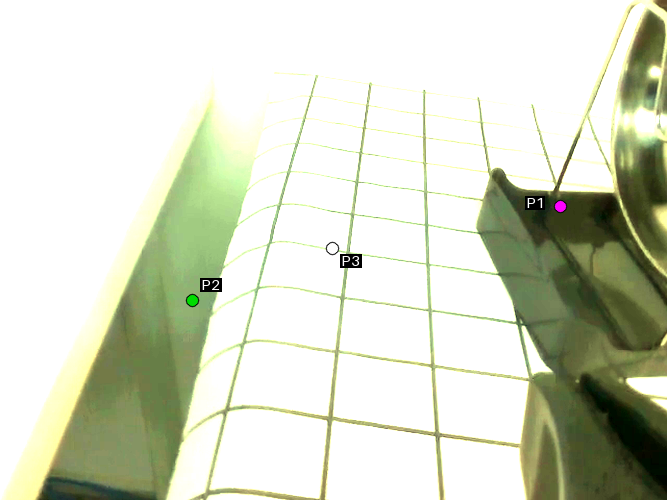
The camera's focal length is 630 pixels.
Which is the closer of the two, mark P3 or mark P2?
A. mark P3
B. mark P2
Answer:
A
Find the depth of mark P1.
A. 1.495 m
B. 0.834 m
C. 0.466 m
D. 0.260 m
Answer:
C
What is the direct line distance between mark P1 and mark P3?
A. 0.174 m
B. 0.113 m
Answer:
A
